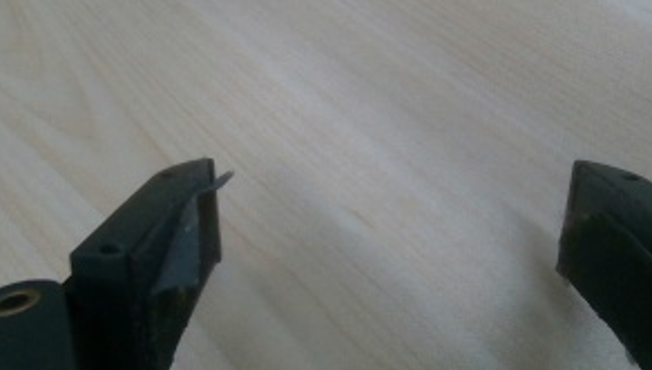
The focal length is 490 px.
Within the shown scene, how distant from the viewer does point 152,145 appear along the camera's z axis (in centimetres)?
13.6

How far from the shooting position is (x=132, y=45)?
5.89 inches

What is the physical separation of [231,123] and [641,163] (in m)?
0.108

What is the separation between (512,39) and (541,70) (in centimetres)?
1.3

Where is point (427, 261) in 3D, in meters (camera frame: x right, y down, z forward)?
(0.024, 0.018, 0.116)

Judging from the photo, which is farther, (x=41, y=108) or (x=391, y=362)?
(x=41, y=108)

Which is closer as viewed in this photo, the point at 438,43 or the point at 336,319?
the point at 336,319

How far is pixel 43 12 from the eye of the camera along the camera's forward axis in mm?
159

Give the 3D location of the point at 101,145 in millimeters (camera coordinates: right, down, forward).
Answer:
(-63, -11, 138)

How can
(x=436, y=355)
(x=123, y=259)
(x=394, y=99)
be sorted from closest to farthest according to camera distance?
(x=123, y=259) → (x=436, y=355) → (x=394, y=99)

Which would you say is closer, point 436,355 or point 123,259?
point 123,259

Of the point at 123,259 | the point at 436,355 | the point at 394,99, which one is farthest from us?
the point at 394,99

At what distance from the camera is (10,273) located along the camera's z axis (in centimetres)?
12.7

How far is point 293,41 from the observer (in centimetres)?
14.4

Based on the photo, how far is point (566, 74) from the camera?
130mm

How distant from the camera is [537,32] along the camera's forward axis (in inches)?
5.34

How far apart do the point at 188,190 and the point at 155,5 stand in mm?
99

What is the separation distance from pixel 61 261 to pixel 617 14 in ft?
0.549

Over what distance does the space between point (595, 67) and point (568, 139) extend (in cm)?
2.4

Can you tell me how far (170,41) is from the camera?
0.488 feet

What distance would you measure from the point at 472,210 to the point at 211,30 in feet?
0.310

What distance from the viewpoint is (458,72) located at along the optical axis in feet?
0.439

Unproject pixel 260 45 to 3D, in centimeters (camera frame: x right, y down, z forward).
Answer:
(-2.0, -4.2, 14.4)
